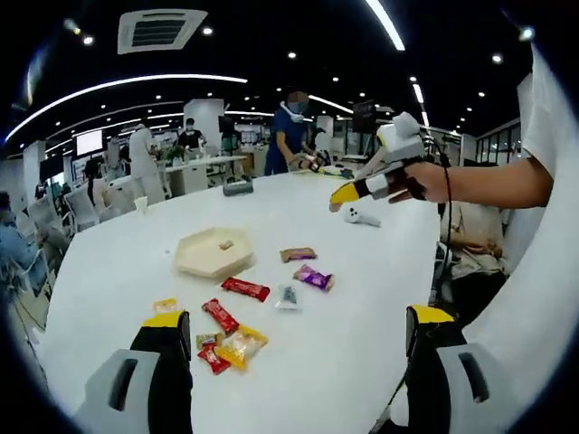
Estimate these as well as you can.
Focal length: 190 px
closest between the spot at 252,117 and the spot at 410,148: the spot at 410,148
the spot at 158,127 rearward offset from the spot at 287,287: 14.5 feet
the spot at 214,159 camera range: 10.3 feet
the spot at 168,80 camera distance: 9.6 feet
point-to-point distance the spot at 158,127–the spot at 152,315: 23.6 feet
range to the spot at 152,315: 0.9 feet
range the spot at 410,148 to the spot at 168,80: 17.6 feet
